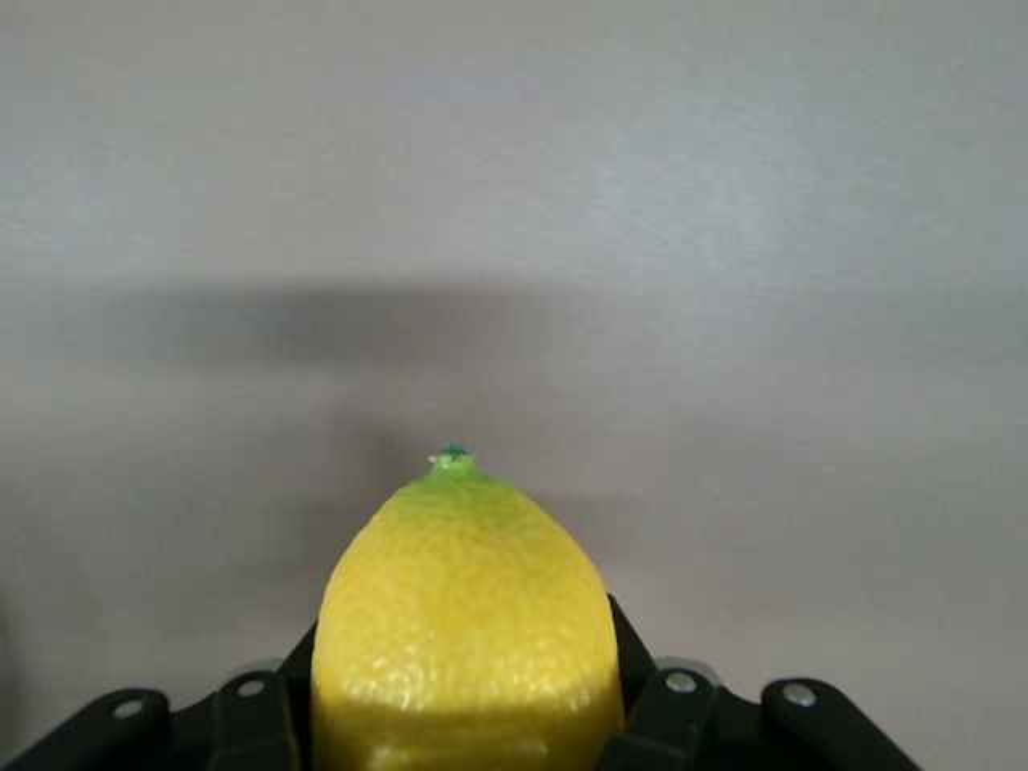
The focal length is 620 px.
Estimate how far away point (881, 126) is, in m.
0.21
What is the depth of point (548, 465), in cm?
23.8
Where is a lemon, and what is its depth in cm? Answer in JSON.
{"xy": [466, 649], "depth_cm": 10.1}
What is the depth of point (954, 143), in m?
0.21
